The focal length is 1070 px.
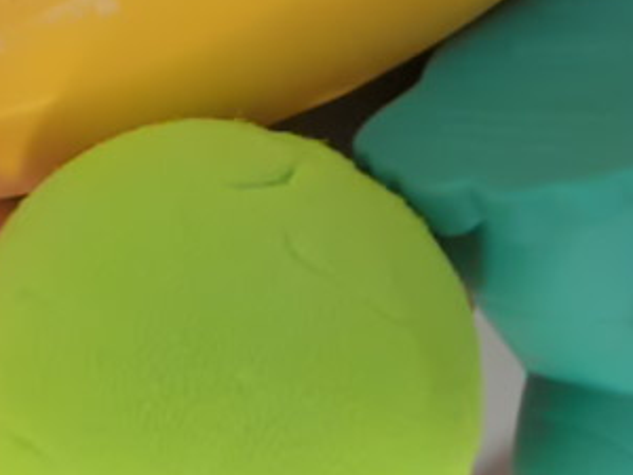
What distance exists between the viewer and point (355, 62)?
0.442ft

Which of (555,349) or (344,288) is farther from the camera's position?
(555,349)

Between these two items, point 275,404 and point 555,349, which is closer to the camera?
point 275,404

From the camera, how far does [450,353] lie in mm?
110

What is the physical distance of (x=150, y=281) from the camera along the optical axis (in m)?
0.102

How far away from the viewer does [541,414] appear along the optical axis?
0.480 ft

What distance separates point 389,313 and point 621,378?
48mm

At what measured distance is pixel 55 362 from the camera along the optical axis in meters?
0.102

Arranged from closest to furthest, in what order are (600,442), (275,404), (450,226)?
(275,404), (450,226), (600,442)

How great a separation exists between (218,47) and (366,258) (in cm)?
3.6

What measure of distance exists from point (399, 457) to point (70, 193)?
43mm

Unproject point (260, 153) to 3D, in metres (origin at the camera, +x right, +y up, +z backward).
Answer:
(-0.006, 0.009, -0.111)

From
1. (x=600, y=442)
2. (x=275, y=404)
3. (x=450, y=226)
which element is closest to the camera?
(x=275, y=404)

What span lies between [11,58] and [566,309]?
72 mm

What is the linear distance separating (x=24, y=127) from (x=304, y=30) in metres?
0.036

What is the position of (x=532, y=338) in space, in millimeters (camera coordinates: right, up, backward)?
(27, -13, -137)

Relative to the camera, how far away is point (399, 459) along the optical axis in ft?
0.345

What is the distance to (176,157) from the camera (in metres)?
0.110

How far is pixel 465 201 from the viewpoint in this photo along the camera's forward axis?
11.8cm

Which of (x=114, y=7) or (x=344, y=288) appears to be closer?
(x=344, y=288)

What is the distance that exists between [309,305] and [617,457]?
62 millimetres

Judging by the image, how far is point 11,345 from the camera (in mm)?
105

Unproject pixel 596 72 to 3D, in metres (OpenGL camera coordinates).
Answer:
(0.032, 0.019, -0.125)
